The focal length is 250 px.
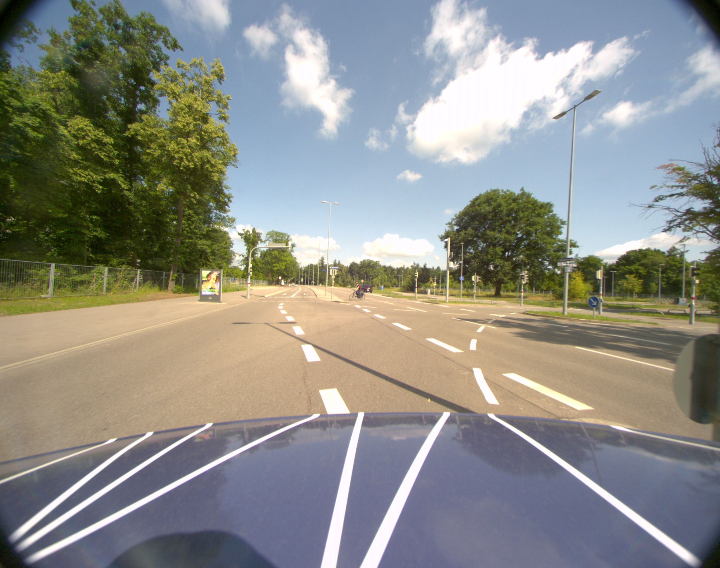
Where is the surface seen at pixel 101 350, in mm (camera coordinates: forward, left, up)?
(6108, 6271, -1553)

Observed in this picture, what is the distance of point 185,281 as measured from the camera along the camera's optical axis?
3045cm

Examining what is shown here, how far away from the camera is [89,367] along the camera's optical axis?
16.4ft

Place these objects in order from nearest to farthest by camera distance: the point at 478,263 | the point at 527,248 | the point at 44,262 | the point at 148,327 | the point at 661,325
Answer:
the point at 148,327 → the point at 661,325 → the point at 44,262 → the point at 478,263 → the point at 527,248

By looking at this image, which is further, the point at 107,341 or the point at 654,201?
the point at 654,201

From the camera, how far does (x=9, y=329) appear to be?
7.61 m

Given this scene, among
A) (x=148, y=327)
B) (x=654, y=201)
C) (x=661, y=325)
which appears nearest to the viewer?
(x=148, y=327)

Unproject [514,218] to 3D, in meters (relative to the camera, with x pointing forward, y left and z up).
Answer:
(40.31, -24.43, 10.95)

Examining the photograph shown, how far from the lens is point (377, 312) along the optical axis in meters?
15.3

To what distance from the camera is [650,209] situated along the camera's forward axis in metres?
21.8

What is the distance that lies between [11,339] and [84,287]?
49.1ft

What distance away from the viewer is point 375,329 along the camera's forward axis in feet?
31.9

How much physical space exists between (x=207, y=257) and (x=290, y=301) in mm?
22939

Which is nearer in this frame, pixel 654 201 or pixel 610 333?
pixel 610 333

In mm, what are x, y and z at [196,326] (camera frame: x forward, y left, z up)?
(9571, 6233, -1512)

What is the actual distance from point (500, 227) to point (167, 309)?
4429 cm

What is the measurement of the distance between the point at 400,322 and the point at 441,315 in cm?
415

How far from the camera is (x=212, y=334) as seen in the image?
27.1 feet

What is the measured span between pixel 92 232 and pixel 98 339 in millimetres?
16831

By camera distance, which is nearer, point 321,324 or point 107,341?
point 107,341

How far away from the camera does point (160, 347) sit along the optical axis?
254 inches

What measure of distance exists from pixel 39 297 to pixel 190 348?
1405 centimetres

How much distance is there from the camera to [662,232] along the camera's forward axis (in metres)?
23.4
